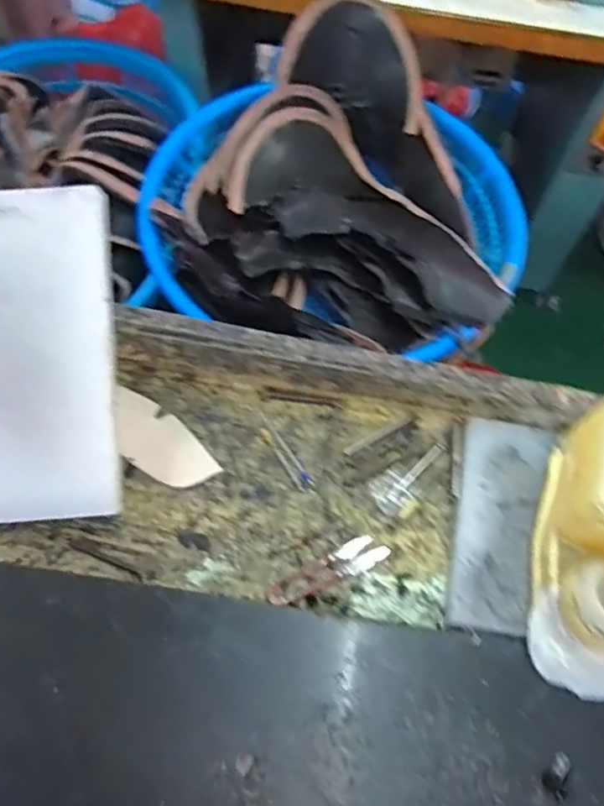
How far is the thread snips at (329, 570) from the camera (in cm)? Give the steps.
Opposite edges: (271, 604), (380, 544)
Physical size: about 11.6 cm
Size in the image = sqrt((380 - 271)^2 + (604 - 544)^2) = 124 px
Focal length: about 630 px
Distance from the camera = focal length * physical size / size in the image = 630 * 11.6 / 124 = 58.9 cm
